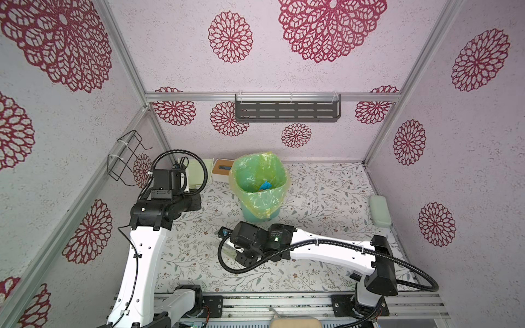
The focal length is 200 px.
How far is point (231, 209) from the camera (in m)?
1.026
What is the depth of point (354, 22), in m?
0.748
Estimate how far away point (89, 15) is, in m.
0.656
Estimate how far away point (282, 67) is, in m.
0.864
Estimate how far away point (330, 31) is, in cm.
76.2
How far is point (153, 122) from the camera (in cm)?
101.8
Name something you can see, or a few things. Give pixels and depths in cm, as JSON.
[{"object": "beige object at bottom", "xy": [276, 322], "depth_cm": 70.2}]
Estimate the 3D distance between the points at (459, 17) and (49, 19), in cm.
125.8
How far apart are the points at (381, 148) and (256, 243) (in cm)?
100.5
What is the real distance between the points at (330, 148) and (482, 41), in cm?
69.7
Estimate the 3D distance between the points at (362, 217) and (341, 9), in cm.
86.2
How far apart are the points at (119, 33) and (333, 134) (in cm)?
104.8
